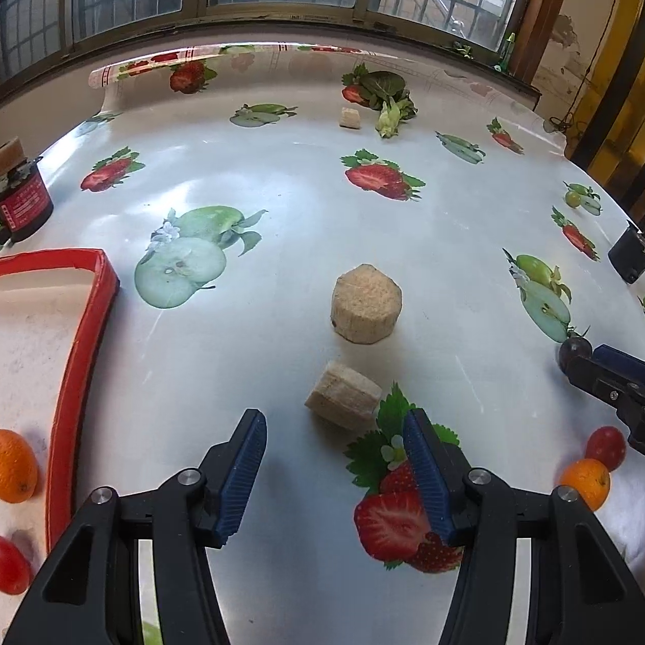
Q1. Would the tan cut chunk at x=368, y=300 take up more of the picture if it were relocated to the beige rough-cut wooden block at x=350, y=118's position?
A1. No.

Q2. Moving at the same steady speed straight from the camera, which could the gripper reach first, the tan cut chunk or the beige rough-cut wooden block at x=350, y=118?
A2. The tan cut chunk.

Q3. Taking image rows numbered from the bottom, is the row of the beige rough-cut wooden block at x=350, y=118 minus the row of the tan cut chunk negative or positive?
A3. Positive.

